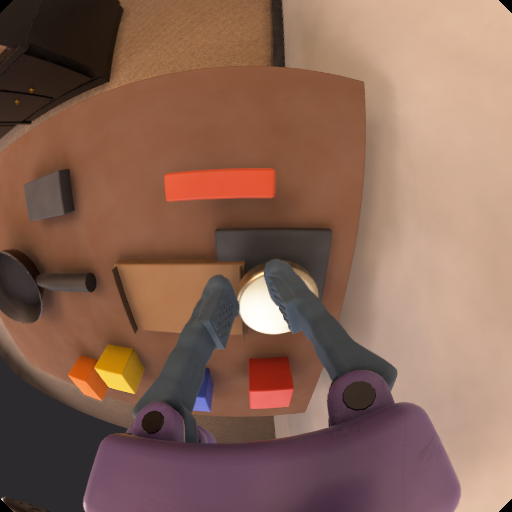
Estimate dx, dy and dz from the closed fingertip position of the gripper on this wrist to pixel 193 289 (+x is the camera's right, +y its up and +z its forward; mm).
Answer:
(-54, -11, 53)

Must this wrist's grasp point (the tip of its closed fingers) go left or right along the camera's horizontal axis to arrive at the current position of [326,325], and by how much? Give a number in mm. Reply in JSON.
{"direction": "right", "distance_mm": 30}

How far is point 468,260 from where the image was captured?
96 mm

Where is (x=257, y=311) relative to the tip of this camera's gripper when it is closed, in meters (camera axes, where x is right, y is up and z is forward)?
(0.004, -0.023, 0.026)

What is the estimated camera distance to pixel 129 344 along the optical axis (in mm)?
235

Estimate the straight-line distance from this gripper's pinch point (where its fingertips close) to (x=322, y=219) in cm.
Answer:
9.1

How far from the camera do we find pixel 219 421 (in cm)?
187.5

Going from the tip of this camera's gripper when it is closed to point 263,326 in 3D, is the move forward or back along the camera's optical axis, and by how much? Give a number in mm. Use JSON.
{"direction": "forward", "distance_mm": 33}

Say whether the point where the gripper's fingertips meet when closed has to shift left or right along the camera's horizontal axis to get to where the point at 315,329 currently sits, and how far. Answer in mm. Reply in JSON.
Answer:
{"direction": "right", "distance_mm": 26}

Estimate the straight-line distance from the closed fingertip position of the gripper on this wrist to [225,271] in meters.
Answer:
0.05

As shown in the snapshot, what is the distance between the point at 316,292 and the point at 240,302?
0.191 feet

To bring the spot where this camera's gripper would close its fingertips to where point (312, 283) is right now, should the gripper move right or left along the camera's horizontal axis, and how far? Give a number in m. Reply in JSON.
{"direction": "right", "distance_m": 0.045}

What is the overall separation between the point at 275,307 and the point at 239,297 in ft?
0.10

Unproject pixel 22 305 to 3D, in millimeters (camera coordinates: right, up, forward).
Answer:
(-366, -78, 180)

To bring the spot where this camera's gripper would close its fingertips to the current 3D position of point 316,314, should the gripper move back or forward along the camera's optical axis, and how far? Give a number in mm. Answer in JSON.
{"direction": "back", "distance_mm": 51}

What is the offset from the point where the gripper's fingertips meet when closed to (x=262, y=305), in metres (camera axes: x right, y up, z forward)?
(0.008, -0.018, 0.024)

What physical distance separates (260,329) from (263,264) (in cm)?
5.6

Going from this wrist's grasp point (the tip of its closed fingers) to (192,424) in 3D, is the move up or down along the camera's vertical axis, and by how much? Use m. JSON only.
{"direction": "down", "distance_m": 0.041}

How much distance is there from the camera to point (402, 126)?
0.15 meters

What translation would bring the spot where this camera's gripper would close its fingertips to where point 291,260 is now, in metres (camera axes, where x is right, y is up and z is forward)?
(0.034, 0.016, 0.049)
